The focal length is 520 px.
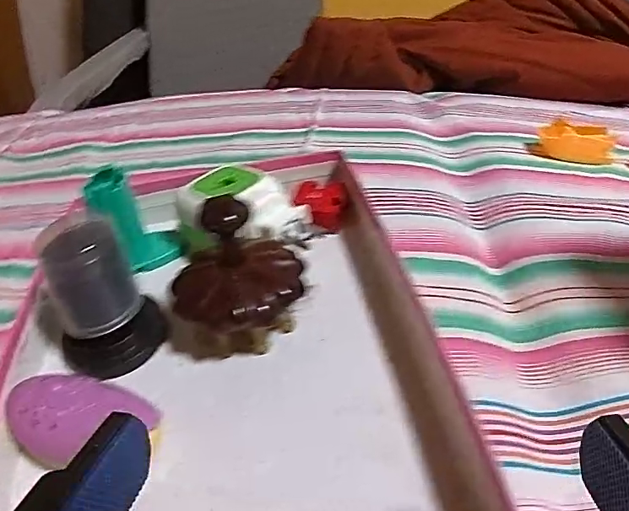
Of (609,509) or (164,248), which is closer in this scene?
(609,509)

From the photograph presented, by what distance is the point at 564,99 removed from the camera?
502 millimetres

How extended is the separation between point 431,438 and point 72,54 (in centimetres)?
147.5

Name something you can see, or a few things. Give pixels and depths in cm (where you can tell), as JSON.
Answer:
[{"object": "pink-rimmed tray", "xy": [411, 298], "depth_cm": 21.7}, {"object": "dark jar", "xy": [90, 277], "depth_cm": 21.4}, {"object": "brown ridged lid", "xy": [238, 286], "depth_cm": 22.0}, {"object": "white-and-green block", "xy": [197, 207]}]

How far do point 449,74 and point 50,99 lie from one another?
0.573m

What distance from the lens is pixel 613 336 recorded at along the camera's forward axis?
0.224m

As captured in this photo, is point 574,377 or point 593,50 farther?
point 593,50

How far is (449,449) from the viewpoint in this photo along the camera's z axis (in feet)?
0.587

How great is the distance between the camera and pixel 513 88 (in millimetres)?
505

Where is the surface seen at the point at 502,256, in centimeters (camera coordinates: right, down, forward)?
(11.2, 0.1, 29.7)

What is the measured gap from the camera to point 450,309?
0.250m

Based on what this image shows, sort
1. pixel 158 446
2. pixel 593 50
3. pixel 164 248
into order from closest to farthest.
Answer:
pixel 158 446
pixel 164 248
pixel 593 50

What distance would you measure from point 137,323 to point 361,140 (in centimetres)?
25.2

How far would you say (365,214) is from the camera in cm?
28.3

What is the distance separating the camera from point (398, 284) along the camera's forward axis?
9.18 inches

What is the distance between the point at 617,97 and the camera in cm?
49.0

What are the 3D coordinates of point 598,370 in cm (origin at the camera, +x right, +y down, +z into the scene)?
(13.0, 5.3, 21.0)

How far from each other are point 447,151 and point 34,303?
12.98 inches
